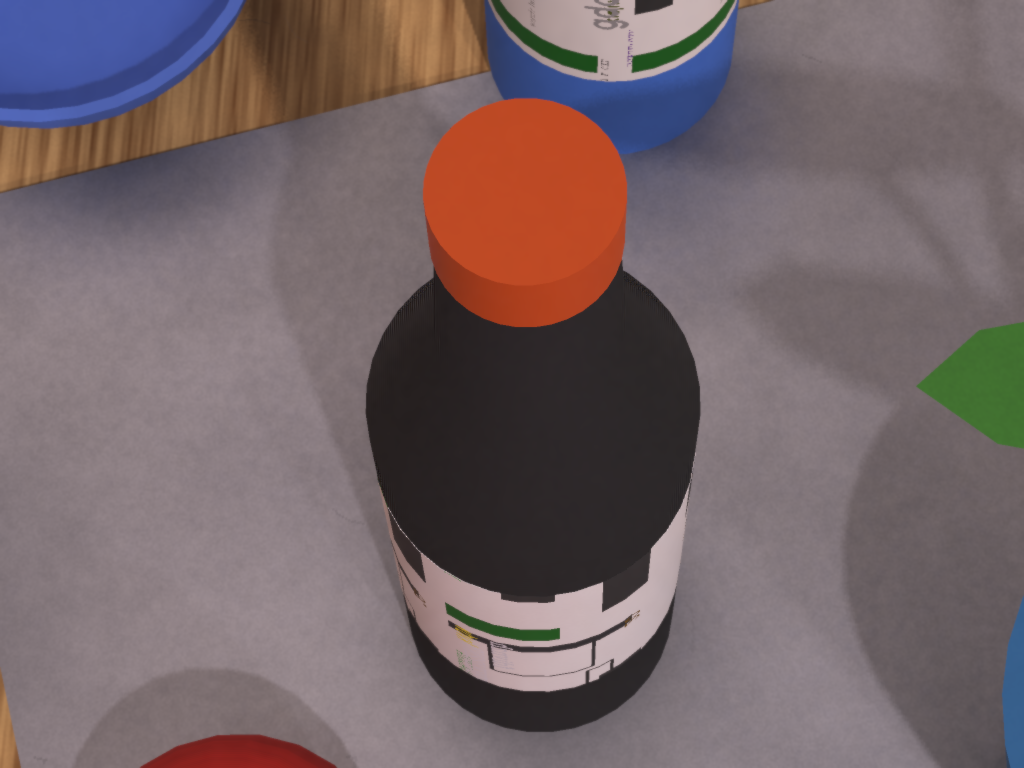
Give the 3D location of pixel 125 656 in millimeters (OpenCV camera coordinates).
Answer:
(-87, 62, 614)

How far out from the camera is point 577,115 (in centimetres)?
40.3

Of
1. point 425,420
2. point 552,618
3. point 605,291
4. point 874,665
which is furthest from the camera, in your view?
point 874,665

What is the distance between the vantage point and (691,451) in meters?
0.482

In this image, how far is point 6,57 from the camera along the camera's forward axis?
2.178 feet

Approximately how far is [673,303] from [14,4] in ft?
0.587

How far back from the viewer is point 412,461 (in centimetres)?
47.1

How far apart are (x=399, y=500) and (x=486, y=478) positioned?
27mm

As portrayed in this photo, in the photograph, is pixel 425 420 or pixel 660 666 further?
pixel 660 666

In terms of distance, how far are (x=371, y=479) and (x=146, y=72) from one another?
116 millimetres

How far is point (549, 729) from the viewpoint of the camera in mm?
604

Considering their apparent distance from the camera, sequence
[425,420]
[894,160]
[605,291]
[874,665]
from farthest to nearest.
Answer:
[894,160], [874,665], [425,420], [605,291]

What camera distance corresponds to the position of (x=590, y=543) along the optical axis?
0.475 metres

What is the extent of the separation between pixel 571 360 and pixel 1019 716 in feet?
0.432

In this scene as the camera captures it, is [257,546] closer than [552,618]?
No

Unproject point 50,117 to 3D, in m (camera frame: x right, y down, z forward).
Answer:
(-0.106, -0.061, 0.626)

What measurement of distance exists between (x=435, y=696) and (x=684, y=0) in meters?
0.164

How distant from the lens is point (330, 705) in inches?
24.00

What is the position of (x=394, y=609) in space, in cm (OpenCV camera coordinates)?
(-2.7, 5.1, 61.7)

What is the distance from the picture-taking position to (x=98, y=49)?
2.179 feet

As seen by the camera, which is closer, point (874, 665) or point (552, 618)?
point (552, 618)

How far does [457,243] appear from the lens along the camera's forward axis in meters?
0.396

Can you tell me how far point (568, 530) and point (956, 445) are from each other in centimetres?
18.2
